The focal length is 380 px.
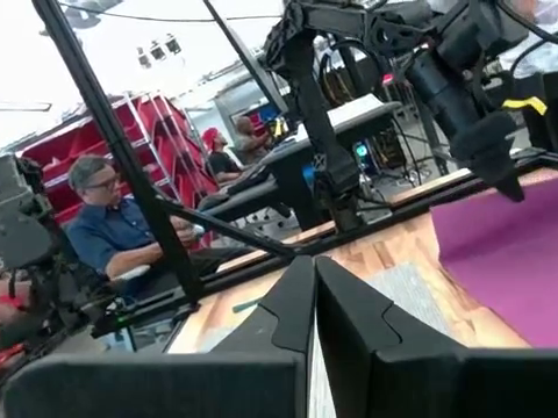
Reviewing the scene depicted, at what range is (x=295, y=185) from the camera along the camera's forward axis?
1225 millimetres

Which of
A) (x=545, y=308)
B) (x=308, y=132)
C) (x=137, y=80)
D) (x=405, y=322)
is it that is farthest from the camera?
(x=137, y=80)

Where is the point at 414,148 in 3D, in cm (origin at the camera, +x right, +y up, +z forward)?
(110.0, 49.5, 305.1)

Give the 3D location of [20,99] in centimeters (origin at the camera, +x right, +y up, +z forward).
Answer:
(-238.6, 101.5, 346.3)

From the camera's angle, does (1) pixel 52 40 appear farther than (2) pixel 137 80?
No

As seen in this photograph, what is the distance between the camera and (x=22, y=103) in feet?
11.406

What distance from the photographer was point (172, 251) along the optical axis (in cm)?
79.1

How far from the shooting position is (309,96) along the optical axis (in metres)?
0.674

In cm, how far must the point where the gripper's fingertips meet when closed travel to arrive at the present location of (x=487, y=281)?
40.4

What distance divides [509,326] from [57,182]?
287.0 cm

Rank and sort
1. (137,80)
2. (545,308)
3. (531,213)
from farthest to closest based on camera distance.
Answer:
(137,80), (531,213), (545,308)

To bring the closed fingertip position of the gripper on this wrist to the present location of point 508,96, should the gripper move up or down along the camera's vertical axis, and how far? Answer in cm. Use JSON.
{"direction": "up", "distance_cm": 14.6}

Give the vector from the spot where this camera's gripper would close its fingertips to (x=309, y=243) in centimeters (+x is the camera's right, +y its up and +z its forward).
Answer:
(5.2, -5.1, 66.2)

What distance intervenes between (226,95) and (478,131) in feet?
12.964

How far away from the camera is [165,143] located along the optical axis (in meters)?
2.920

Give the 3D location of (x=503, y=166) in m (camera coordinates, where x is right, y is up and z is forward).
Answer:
(0.259, 0.049, 0.430)

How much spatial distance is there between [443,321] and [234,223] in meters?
0.889

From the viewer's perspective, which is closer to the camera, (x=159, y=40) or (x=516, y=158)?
(x=516, y=158)

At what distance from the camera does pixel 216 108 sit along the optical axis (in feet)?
13.386

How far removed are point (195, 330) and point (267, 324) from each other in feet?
2.177

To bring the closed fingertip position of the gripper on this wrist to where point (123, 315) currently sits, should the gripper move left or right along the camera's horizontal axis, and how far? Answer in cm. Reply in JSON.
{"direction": "left", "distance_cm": 37.6}

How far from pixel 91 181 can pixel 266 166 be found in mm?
965

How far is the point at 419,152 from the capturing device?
3.029 m

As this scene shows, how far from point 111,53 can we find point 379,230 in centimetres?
384.6

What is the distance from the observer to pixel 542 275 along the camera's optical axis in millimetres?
400

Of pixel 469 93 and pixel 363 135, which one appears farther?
pixel 363 135

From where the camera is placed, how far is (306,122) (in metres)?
0.688
